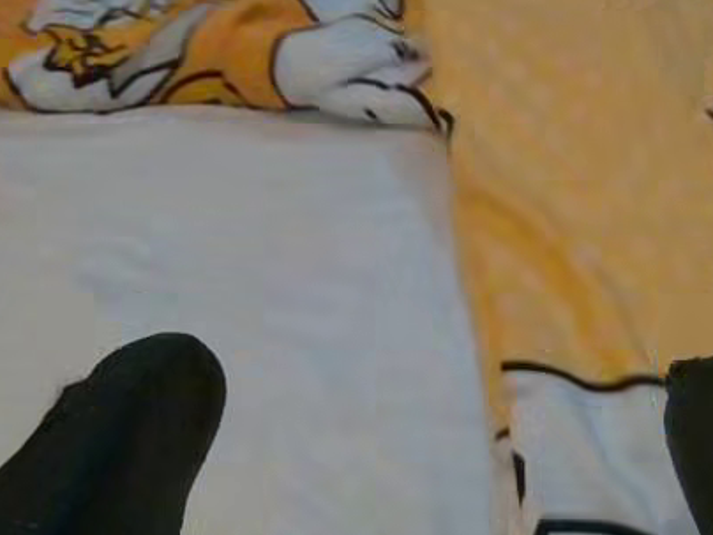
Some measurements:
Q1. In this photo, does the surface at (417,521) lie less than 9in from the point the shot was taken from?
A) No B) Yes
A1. A

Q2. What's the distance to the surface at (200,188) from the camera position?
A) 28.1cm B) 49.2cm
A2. B

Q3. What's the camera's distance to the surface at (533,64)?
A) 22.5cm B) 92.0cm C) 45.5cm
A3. C

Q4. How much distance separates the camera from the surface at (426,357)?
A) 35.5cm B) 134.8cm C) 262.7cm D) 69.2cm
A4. A

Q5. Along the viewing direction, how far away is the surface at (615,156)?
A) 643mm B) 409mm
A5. B

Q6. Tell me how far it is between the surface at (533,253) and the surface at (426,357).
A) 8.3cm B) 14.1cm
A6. A

